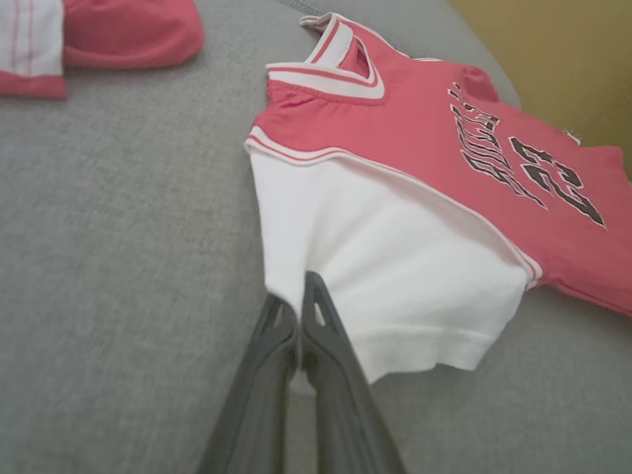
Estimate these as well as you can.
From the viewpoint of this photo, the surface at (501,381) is 15.7 centimetres away.
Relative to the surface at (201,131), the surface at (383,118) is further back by 6.4 centimetres.
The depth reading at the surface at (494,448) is 13.9 centimetres.
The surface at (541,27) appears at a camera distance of 76.0 centimetres.
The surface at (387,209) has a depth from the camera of 16.2 centimetres.
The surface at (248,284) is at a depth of 13.2 centimetres.
